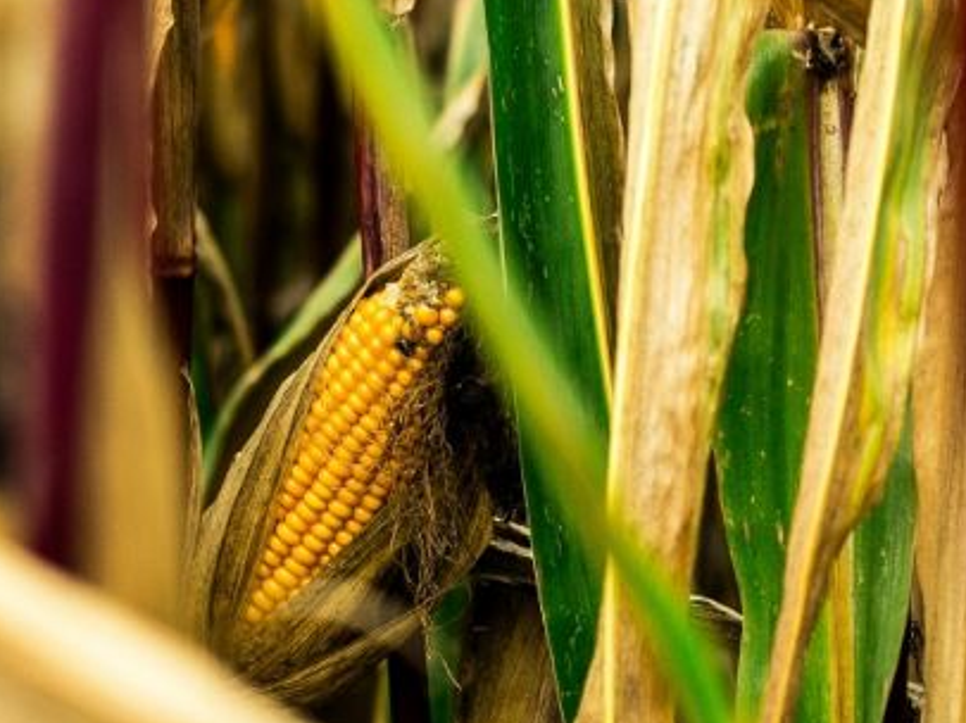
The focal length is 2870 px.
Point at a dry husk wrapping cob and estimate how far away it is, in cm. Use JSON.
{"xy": [348, 495], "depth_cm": 110.8}
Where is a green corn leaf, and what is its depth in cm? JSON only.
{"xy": [774, 481], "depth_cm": 101.5}
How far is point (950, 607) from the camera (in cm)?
92.0
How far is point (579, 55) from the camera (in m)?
1.003
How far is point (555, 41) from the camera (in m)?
0.996
